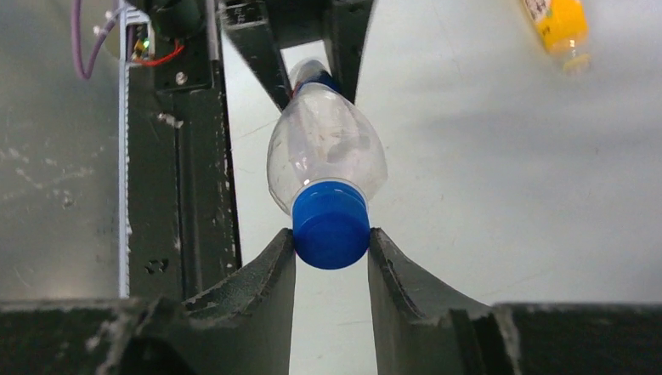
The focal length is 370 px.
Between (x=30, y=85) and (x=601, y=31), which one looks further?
(x=601, y=31)

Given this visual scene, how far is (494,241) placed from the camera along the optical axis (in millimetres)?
421

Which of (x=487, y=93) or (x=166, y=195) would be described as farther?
(x=487, y=93)

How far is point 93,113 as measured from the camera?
1.502 ft

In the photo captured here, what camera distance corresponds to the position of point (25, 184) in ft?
1.408

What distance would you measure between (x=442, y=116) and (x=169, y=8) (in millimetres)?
352

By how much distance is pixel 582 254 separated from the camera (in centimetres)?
41.8

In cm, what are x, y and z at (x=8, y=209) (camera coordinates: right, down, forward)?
(-37.2, 2.6, 42.0)

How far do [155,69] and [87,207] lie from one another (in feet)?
0.628

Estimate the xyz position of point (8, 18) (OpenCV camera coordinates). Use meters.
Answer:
(-0.436, -0.229, 0.496)

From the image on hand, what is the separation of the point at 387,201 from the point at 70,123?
1.318 ft

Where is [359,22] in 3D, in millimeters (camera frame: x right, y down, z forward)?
(15, -84, 185)

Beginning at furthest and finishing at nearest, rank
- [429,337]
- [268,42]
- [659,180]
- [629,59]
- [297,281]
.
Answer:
[629,59], [659,180], [297,281], [268,42], [429,337]

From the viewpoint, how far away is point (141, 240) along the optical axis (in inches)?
16.24

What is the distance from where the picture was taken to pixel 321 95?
18.3 cm

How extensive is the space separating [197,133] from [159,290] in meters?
0.189

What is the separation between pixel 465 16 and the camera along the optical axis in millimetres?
511

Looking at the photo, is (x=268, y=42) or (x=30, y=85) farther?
(x=30, y=85)

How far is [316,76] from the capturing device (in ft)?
0.741

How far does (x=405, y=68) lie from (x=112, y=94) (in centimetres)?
38.1

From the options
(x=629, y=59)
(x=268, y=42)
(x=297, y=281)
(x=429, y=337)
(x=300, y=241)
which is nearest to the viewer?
(x=429, y=337)

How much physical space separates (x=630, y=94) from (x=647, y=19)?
13.2 cm

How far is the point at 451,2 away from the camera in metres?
0.518
